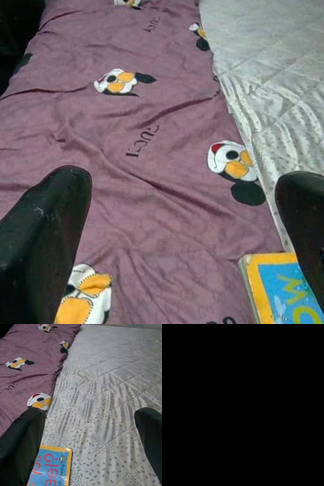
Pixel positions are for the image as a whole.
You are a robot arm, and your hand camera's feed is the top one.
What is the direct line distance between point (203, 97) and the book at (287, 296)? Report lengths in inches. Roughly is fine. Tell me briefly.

The direct distance between point (203, 97) and the book at (287, 296) works out to 16 inches.

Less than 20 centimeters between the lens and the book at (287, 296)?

no

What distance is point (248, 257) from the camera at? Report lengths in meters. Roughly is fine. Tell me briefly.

Seen from the camera, point (248, 257) lies at a depth of 0.35 meters.

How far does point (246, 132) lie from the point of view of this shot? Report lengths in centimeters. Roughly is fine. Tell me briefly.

Point (246, 132) sits 56 centimeters from the camera.

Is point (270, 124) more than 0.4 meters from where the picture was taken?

yes

